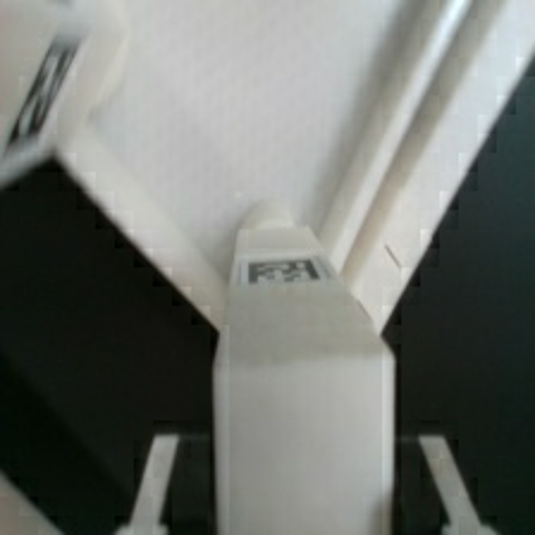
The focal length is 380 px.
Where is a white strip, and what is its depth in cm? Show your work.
Pixel: (433, 34)
Edge pixels: (373, 120), (406, 136)
Apparent span = √((406 − 373)² + (136 − 120)²) = 37 px
Actual span ≈ 1.8 cm
Distance from the camera = focal length × actual span ÷ apparent span = 380 × 1.8 ÷ 37 = 18.5 cm
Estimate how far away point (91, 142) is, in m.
0.181
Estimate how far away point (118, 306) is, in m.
0.197
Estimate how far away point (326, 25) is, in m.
0.183
